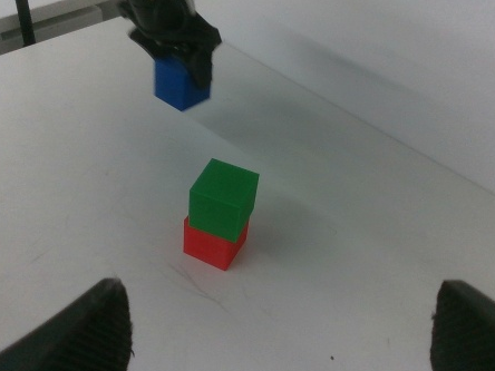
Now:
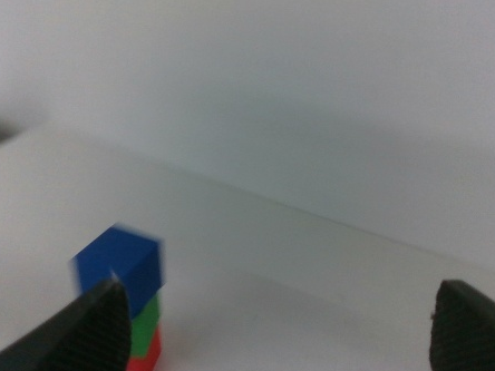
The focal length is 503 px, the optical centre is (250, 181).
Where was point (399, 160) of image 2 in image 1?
out of view
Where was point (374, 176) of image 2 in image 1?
[481, 123]
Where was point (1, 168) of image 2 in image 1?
[111, 42]
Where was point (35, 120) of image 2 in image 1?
hidden
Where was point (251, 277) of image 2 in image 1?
[333, 196]
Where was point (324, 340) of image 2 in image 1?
[394, 270]
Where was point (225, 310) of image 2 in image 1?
[304, 221]
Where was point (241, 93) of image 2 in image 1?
[362, 8]
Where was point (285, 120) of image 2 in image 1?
[402, 46]
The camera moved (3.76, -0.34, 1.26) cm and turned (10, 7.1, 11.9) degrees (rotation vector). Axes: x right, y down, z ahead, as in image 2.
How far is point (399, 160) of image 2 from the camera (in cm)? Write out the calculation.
Same point in image 1: out of view, so can't triangulate
Depth by eye ≈ 62.6 cm
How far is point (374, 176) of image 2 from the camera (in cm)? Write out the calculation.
Same point in image 1: (481, 123)
Lens distortion: small
With the camera's turn undone = (481, 123) rotated by (-10, -7.1, -11.9) degrees = (400, 174)
Disparity in x = 400 − 374 = 26 px
Pixels from centre = 400 − 250 = 150 px
Depth = (focal length × move right − pixels from centre × move ahead) ÷ disparity = (503 × 3.76 − 150 × 1.26) ÷ 26 = (1891.28 − 189) ÷ 26 = 1702.28 ÷ 26 = 65.5 cm
